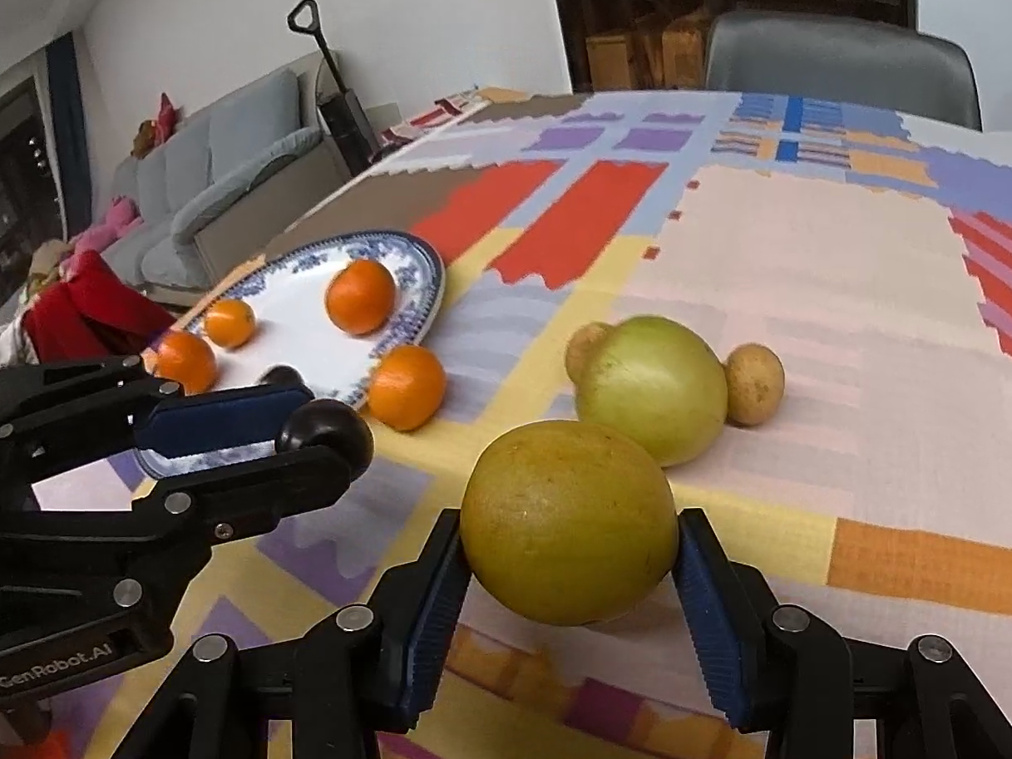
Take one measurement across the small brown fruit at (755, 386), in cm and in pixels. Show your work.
Real size ≈ 2.9 cm
Endpoints: (752, 342), (758, 426)
Size in the image = √((758 - 752)² + (426 - 342)²) = 84 px
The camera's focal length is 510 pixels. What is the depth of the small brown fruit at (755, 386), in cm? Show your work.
Distance from the camera = focal length × real size / size in the image = 510 × 2.9 / 84 = 17.6 cm
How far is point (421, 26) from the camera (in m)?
1.443
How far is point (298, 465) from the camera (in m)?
0.115
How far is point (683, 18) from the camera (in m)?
1.009
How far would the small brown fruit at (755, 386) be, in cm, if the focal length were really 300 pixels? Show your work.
Distance from the camera = focal length × real size / size in the image = 300 × 2.9 / 84 = 10.4 cm
